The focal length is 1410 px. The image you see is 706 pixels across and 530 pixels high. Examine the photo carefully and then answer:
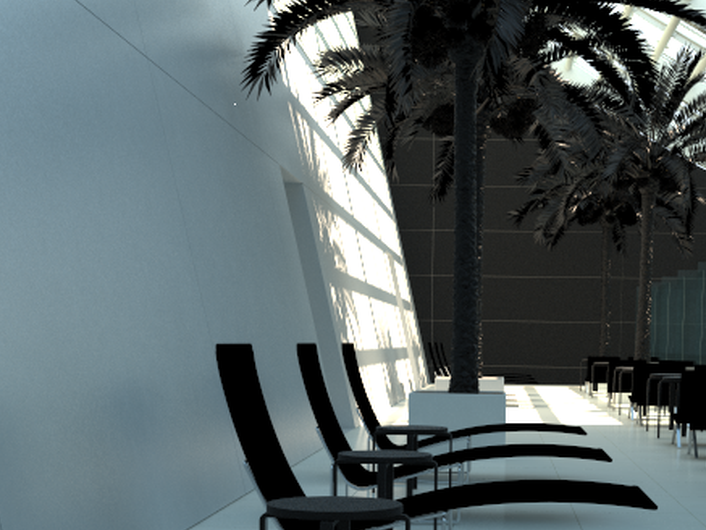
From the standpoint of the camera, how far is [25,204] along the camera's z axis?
23.2 ft

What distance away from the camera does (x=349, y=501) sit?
5.77 meters

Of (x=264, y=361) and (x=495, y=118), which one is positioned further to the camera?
(x=495, y=118)

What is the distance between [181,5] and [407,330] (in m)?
22.2

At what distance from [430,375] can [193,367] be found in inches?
1177

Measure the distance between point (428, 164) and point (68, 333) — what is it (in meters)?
32.9

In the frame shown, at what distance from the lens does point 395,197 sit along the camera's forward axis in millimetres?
39817

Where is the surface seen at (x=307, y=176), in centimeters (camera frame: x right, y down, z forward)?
(-60, -116, 1983)

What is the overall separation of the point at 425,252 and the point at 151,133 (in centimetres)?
2951

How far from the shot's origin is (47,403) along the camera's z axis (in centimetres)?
664

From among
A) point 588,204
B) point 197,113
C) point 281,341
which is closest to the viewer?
point 197,113

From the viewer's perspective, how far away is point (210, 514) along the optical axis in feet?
30.6

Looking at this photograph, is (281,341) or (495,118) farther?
(495,118)

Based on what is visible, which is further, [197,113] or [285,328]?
[285,328]

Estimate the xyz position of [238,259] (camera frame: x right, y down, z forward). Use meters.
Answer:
(-1.01, -0.03, 12.73)

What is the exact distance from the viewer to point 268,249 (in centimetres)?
1469

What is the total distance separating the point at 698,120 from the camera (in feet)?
89.0

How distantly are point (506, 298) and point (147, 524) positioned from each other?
32040mm

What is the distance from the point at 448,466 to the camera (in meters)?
8.94

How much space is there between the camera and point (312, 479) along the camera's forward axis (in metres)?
11.9

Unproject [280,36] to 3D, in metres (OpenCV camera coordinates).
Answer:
(-0.71, -2.23, 14.78)

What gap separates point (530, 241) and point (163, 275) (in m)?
30.4

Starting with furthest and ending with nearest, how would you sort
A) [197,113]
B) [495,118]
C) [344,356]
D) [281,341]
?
[495,118] > [281,341] > [197,113] > [344,356]
